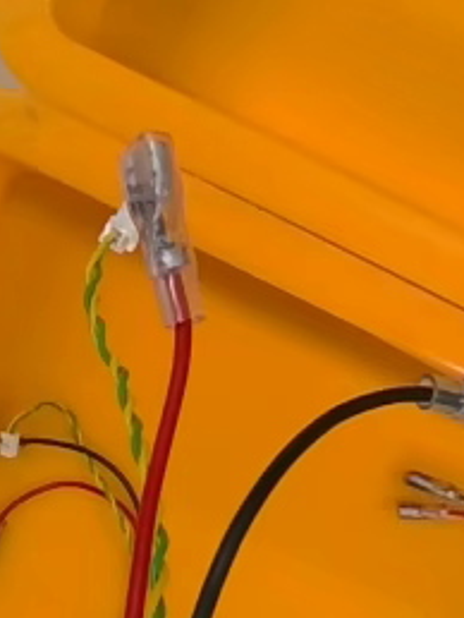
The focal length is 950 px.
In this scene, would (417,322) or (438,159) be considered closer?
(417,322)

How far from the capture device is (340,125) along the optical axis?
301mm

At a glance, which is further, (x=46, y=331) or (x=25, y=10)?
(x=46, y=331)

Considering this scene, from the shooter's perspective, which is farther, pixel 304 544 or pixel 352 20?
pixel 304 544

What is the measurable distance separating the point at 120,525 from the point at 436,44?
0.179 metres

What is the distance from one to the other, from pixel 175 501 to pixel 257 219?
118 mm

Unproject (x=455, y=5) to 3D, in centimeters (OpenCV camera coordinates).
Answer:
(6.4, -8.5, 29.8)

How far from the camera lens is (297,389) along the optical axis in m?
0.313

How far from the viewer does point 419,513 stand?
1.041ft

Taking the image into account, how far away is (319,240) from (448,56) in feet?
0.298

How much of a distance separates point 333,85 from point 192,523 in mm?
145

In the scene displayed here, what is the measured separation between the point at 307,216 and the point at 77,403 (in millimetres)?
110

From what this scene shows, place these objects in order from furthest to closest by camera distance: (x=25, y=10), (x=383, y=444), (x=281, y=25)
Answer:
(x=383, y=444) > (x=281, y=25) > (x=25, y=10)

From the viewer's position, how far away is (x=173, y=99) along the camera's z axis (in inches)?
9.25

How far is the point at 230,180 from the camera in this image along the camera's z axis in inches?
9.40

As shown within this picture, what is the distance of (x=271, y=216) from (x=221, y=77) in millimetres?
74

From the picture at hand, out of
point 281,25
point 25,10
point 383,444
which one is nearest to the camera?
point 25,10

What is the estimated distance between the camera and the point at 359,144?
302mm

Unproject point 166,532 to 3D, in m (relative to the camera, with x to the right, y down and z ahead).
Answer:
(-0.022, 0.076, 0.316)

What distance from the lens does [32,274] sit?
0.303 metres

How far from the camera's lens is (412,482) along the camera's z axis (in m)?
0.319

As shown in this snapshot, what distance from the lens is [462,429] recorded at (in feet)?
1.046

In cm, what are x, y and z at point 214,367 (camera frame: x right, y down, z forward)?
(-0.6, 2.0, 31.0)
